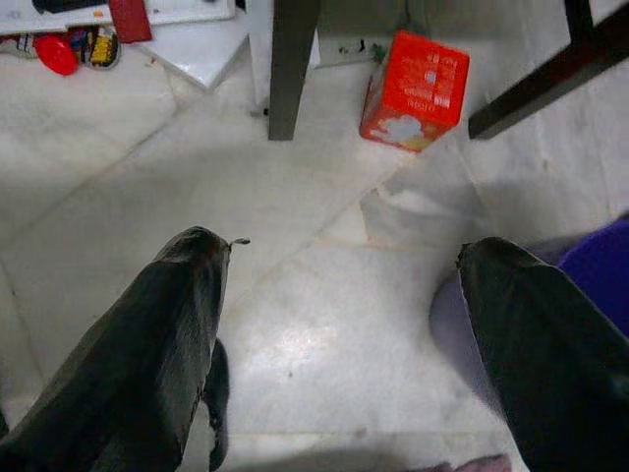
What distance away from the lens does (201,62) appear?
0.601 metres

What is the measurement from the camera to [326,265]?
0.635 m

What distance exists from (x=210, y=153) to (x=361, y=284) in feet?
1.022

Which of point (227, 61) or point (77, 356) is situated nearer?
point (77, 356)

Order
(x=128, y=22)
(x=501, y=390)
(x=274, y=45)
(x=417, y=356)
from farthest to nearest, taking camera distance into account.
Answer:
(x=417, y=356) > (x=128, y=22) > (x=274, y=45) > (x=501, y=390)

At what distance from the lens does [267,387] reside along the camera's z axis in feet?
1.992

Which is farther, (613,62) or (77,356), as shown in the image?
(613,62)

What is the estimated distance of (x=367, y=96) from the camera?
0.644 meters

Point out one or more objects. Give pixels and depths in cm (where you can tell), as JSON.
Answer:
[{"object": "purple bin", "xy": [600, 275]}, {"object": "small red carton", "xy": [415, 90], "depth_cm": 54.2}, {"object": "dark table leg", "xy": [291, 59], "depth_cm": 39.3}, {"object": "pale floor", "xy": [295, 295], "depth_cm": 62.5}]

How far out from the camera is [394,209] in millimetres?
658

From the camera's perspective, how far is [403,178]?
662mm

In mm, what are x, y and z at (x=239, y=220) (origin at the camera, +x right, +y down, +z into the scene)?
(-115, -18, 617)

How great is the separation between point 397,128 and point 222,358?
428 millimetres

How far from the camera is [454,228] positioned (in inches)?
26.51

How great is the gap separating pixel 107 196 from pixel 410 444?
61.1 cm

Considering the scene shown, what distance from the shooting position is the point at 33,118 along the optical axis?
57.6cm

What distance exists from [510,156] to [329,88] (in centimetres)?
33.7

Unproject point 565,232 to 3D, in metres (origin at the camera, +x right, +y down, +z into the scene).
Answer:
(0.448, 0.000, 0.711)
